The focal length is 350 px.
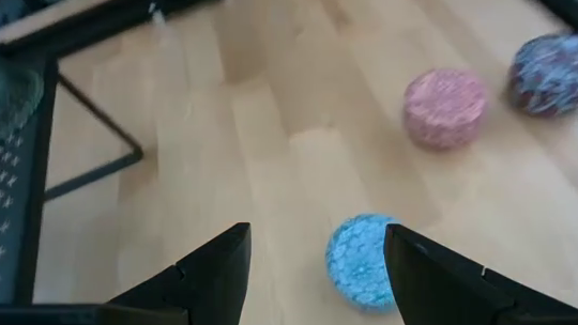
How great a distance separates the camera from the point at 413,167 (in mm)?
297

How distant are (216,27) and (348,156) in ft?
0.940

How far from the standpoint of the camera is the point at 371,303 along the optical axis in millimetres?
219

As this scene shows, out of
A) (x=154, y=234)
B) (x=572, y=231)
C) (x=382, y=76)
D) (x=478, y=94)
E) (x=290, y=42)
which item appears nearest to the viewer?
(x=572, y=231)

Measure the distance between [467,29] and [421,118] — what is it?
0.154 m

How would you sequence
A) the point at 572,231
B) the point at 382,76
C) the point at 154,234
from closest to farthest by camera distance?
the point at 572,231 → the point at 154,234 → the point at 382,76

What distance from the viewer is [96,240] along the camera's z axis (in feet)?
1.107

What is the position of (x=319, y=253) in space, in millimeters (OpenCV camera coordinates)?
(24, 74, 276)

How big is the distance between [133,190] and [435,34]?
36.0 centimetres

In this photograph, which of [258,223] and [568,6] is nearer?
[258,223]

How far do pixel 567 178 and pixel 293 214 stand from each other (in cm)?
21.3

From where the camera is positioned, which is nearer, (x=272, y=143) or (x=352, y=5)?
(x=272, y=143)

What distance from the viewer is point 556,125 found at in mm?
286

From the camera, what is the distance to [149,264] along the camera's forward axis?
12.14 inches

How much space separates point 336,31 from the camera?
0.416 meters

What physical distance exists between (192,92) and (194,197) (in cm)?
14.7

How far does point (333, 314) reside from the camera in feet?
0.816

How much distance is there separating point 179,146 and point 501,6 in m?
0.375

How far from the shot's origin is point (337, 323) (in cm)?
24.5

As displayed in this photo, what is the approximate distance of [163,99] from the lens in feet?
1.401

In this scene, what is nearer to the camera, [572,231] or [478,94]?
[572,231]

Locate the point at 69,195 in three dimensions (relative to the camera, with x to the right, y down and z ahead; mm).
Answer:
(-246, 37, 381)

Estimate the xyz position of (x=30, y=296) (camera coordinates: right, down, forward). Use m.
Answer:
(-0.130, 0.068, 0.168)
